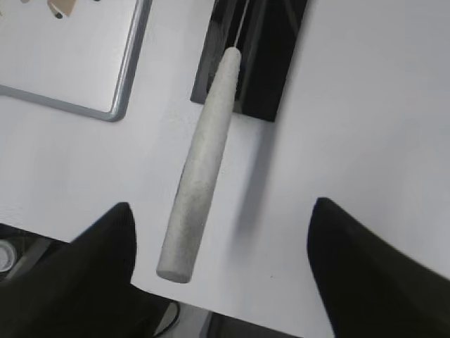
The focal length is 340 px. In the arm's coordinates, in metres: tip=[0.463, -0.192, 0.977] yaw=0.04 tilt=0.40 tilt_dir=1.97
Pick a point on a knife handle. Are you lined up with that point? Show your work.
Knife handle: pixel (200, 162)
Going straight down, the gripper lands at: (250, 171)
Gap right in the image ≈ -0.017 m
Gap up in the image ≈ 0.020 m
Image right, in the arm's axes = (cos(yaw), sin(yaw)) = (cos(0.04), sin(0.04)) = (0.999, 0.040)
Image up, in the arm's axes = (-sin(yaw), cos(yaw)) = (-0.040, 0.999)
Move = gap right × image right + gap up × image up = -0.017 × (0.999, 0.040) + 0.020 × (-0.040, 0.999) = (-0.018, 0.019) m
Goal = tip + move = (0.463, -0.192) + (-0.018, 0.019) = (0.445, -0.173) m
Length of the move = √((-0.018)² + 0.019²) = 0.026 m
Lined up (within 0.02 m)? 0.026 ≥ 0.02, so no
